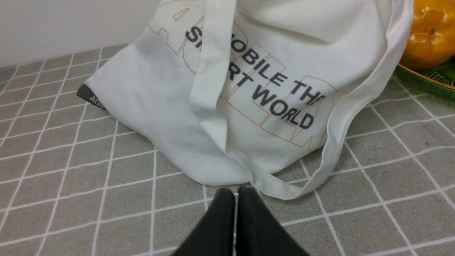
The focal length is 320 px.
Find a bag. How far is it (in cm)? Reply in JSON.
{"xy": [242, 83], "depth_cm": 25.0}
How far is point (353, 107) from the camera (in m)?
0.271
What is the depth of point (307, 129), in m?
0.271
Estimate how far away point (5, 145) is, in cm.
38.2
